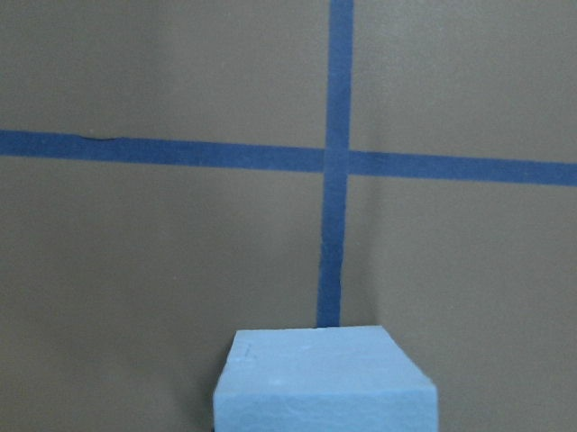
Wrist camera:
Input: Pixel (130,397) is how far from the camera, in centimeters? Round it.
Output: 18
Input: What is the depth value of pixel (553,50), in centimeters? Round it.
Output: 19
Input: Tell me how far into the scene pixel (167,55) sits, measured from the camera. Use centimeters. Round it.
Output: 18
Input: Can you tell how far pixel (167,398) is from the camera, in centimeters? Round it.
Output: 18
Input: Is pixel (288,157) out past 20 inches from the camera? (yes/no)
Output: No.
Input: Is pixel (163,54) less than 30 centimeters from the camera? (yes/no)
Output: Yes.
